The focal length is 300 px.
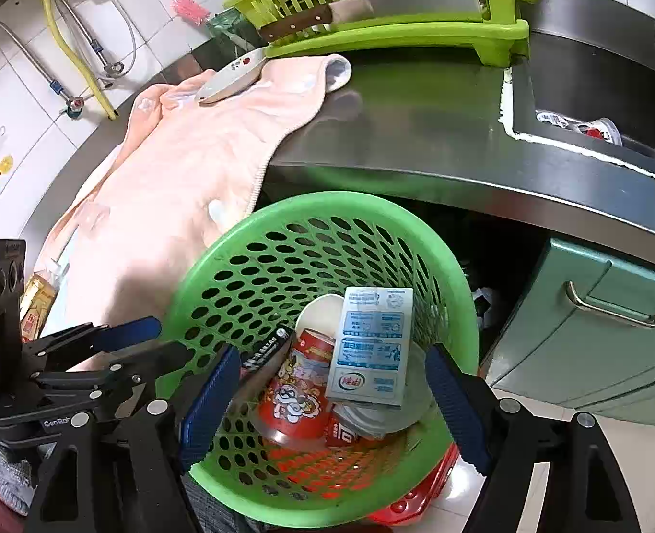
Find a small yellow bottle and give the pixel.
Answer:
[39, 302]

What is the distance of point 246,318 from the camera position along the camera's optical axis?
33.6 centimetres

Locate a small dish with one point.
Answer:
[232, 75]

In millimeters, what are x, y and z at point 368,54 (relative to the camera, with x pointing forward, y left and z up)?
(378, -63, 338)

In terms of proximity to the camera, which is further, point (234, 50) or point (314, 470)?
point (234, 50)

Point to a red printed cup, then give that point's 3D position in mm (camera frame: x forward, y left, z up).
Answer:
(302, 385), at (272, 24, -116)

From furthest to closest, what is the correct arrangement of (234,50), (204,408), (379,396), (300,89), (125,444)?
(234,50)
(300,89)
(379,396)
(204,408)
(125,444)

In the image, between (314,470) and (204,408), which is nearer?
(204,408)

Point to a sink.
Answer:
(594, 102)

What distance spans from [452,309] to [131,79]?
87.6 centimetres

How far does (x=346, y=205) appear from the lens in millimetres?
257

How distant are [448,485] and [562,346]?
22.79 inches

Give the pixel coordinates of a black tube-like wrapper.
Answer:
[266, 352]

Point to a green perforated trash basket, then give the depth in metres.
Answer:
(235,280), 0.308 metres

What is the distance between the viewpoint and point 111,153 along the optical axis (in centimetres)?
52.6

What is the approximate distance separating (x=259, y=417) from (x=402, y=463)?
0.181m

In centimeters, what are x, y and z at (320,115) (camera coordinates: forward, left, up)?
(30.1, 0.8, 16.8)

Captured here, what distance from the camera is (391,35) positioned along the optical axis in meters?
0.271

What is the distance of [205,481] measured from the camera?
0.525ft

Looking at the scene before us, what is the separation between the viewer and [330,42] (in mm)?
314

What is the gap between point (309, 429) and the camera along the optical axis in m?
0.265

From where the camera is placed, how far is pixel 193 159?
34.0 cm

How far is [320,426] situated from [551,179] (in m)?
0.303
